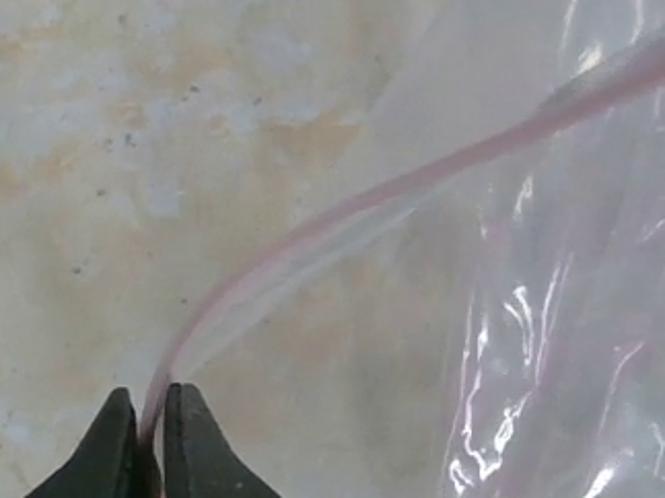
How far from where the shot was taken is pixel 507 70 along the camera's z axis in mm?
348

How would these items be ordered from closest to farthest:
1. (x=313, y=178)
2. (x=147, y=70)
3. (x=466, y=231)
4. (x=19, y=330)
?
1. (x=19, y=330)
2. (x=147, y=70)
3. (x=313, y=178)
4. (x=466, y=231)

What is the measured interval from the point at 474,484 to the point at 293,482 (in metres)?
0.071

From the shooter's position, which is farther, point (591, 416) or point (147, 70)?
point (591, 416)

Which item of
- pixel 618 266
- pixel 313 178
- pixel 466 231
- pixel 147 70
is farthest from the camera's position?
pixel 618 266

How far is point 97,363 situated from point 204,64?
0.104m

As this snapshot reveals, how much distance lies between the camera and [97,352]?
0.884 feet

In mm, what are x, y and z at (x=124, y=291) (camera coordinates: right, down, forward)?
(-66, 13, 275)

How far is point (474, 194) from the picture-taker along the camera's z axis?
338mm

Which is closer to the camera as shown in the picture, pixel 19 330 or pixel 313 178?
pixel 19 330

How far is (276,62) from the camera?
305mm

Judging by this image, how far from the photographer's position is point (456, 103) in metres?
0.336

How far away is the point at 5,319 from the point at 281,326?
9.1cm

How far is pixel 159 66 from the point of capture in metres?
0.286

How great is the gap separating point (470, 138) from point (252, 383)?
12.1 cm

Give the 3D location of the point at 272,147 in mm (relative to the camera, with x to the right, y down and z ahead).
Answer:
(-21, -34, 302)

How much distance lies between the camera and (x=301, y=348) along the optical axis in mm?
301

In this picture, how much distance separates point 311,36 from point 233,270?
8.6 centimetres

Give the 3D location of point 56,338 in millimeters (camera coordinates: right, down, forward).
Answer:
(-85, 28, 264)

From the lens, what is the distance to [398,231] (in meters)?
0.322

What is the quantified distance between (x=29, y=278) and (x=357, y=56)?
0.137m

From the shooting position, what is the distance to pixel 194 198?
288mm
